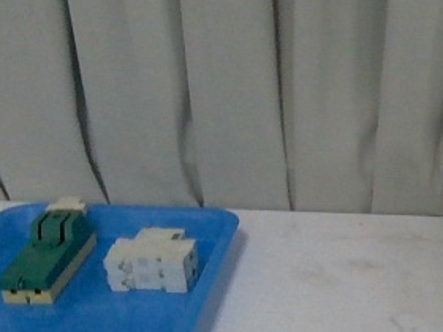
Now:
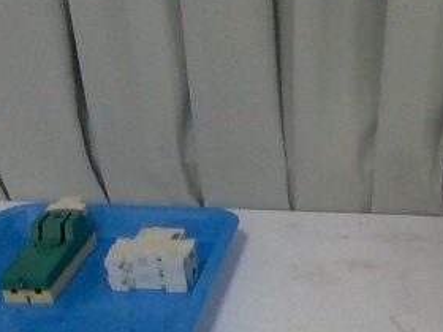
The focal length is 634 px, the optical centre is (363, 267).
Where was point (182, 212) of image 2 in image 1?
[182, 212]
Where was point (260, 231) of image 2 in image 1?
[260, 231]
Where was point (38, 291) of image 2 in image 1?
[37, 292]
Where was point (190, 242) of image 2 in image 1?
[190, 243]
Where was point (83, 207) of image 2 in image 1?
[82, 207]
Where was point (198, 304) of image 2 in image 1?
[198, 304]
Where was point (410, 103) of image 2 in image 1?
[410, 103]
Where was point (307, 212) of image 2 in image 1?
[307, 212]
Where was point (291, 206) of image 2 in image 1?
[291, 206]
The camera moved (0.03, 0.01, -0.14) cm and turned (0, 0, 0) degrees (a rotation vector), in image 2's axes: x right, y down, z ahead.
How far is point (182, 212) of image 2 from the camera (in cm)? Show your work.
Match in image 1: (182, 212)
Lens distortion: small
Without the rotation = (182, 212) rotated by (0, 0, 0) degrees = (182, 212)
Disparity in x = 182 - 182 = 0 px, too small to triangulate
Estimated depth ≈ 70.1 cm
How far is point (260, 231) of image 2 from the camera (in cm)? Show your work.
Match in image 1: (260, 231)
Lens distortion: small
Without the rotation = (260, 231) rotated by (0, 0, 0) degrees = (260, 231)
Disparity in x = 260 - 260 = 0 px, too small to triangulate
Estimated depth ≈ 71.6 cm
